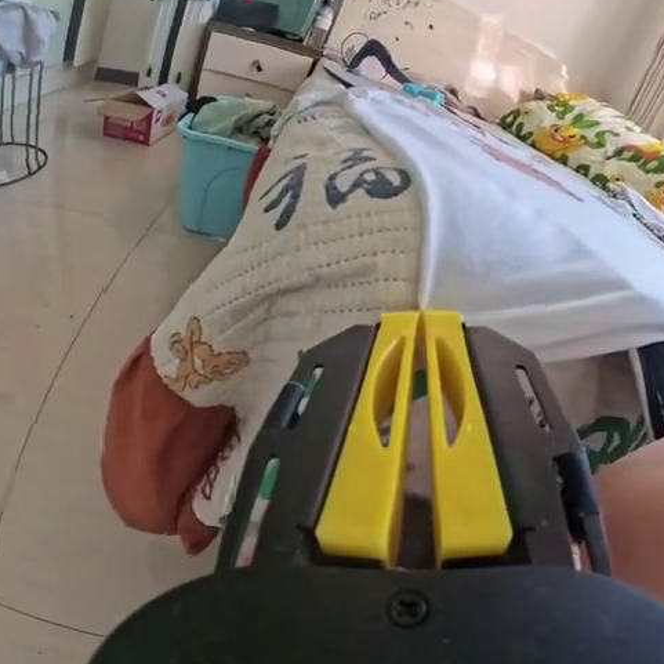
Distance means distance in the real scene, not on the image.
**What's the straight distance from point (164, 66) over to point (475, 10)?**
Approximately 6.8 ft.

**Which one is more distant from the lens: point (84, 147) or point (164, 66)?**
Point (164, 66) is farther.

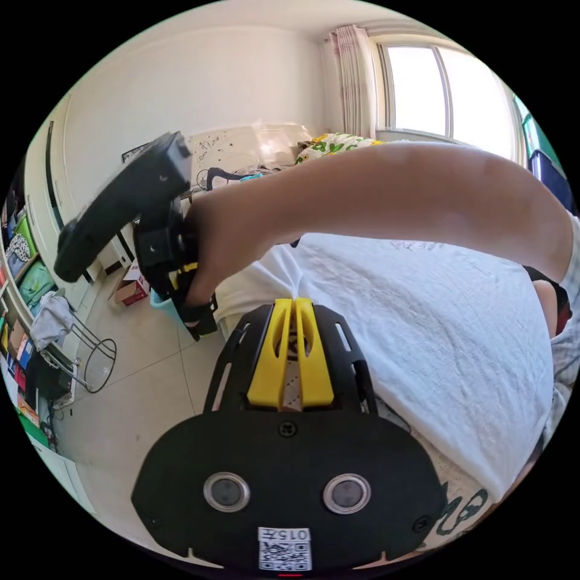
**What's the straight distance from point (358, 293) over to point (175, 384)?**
Approximately 2.8 ft.

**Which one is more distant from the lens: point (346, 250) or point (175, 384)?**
Point (175, 384) is farther.

